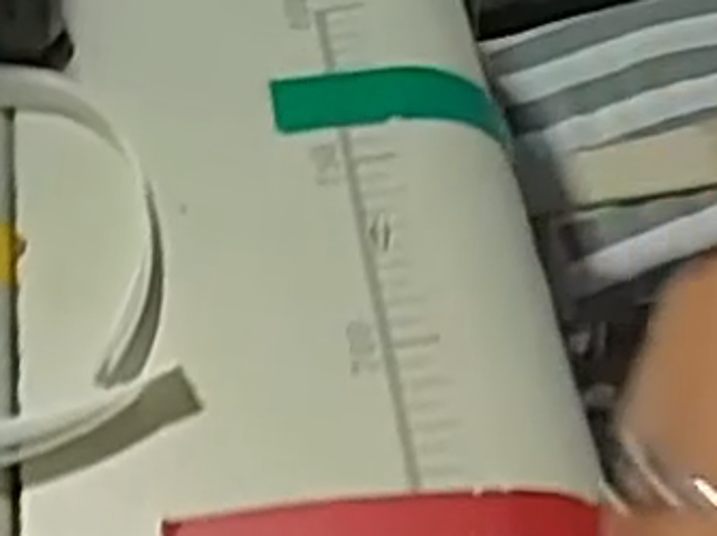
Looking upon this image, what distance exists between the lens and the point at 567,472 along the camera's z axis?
0.287m

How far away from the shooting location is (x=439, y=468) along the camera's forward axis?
28.6 centimetres

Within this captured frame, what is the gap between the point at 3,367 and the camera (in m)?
0.299

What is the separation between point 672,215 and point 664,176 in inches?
0.97

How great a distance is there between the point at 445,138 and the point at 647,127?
0.453m

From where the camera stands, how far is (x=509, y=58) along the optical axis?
2.599 ft

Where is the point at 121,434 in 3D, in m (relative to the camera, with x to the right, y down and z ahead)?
(-0.047, 0.033, 0.288)

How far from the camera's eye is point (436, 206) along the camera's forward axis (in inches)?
12.84

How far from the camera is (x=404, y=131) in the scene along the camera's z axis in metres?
0.336

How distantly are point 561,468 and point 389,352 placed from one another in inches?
1.61

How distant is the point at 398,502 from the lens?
0.282 metres

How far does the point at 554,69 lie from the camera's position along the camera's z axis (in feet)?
2.600

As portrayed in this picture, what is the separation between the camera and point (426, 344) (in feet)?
0.993

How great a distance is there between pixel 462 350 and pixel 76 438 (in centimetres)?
8.0

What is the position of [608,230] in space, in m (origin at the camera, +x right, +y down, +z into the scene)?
(0.122, -0.019, 0.727)

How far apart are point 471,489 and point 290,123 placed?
10.0 cm

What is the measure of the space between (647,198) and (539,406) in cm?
45.9

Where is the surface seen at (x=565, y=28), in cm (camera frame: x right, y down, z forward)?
(11.3, -13.1, 80.7)
